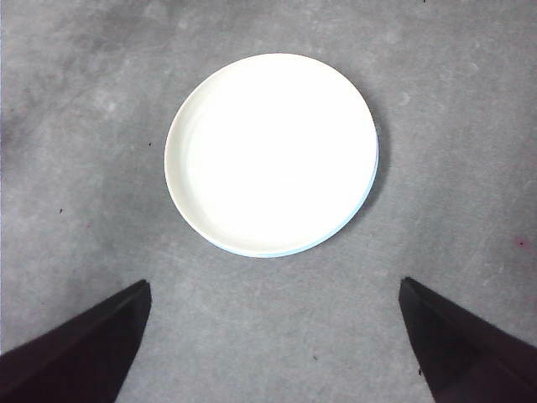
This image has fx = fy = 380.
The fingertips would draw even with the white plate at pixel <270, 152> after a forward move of 11 inches.
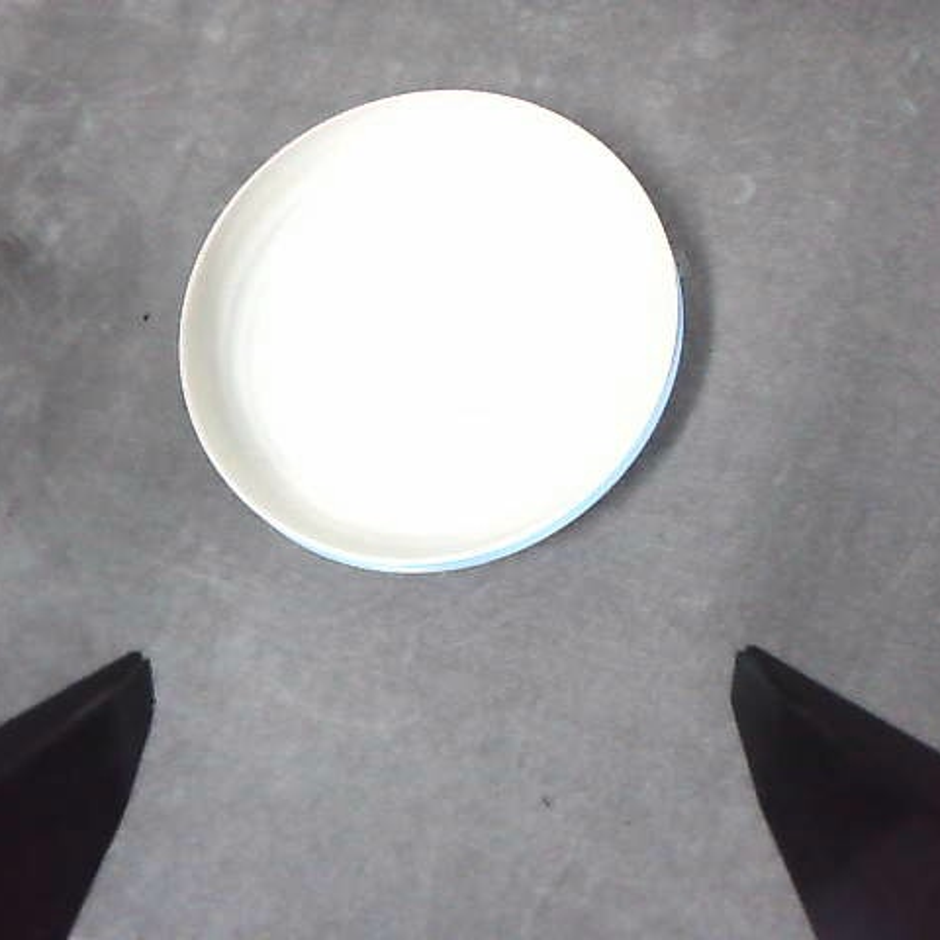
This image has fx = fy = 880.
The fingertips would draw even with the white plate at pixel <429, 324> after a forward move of 11 inches.
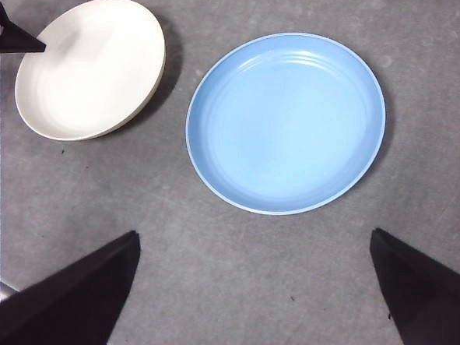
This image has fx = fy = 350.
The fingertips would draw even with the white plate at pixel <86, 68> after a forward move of 14 inches.
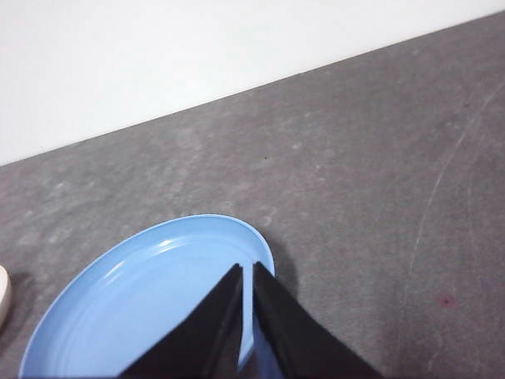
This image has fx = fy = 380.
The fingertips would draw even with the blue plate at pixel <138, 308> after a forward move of 6 inches.
